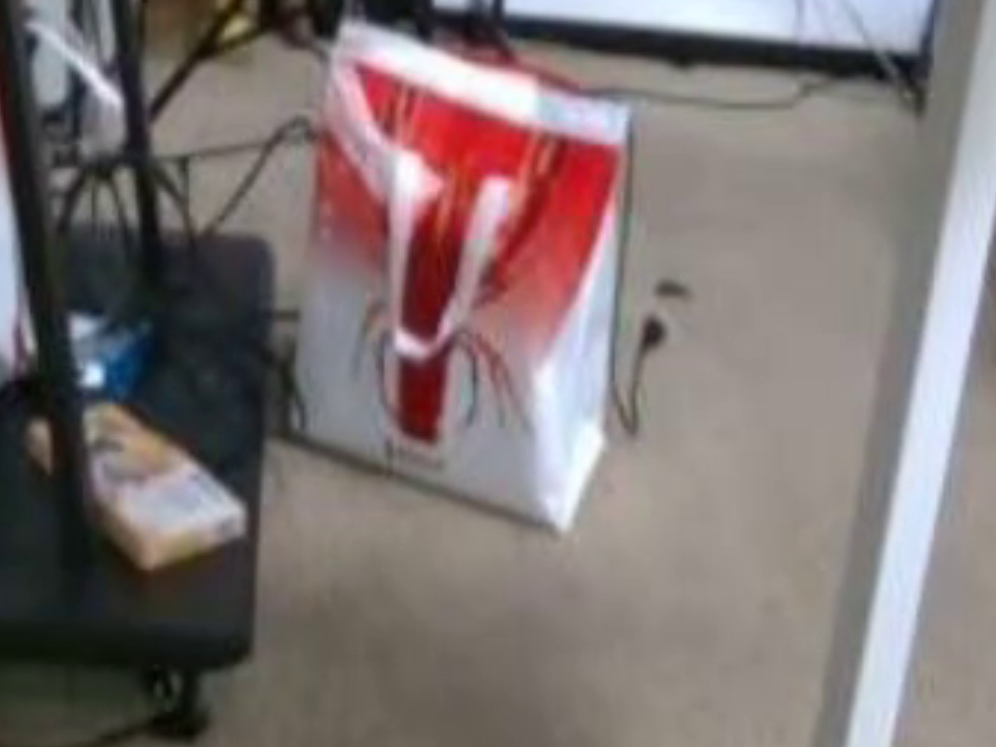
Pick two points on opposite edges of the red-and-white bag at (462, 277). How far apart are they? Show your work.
Actual size ≈ 28.5 cm
Edges: (309, 262), (612, 292)
Size in pixels = √((612 − 309)² + (292 − 262)²) = 304 px
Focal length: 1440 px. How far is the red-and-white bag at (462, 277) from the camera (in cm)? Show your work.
Distance = focal length × actual size ÷ size in pixels = 1440 × 28.5 ÷ 304 = 135.0 cm
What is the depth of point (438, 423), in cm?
134.4
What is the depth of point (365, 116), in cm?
134.1
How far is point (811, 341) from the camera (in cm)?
178.8
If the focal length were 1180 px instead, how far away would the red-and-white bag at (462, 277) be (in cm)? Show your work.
Distance = focal length × actual size ÷ size in pixels = 1180 × 28.5 ÷ 304 = 110.6 cm
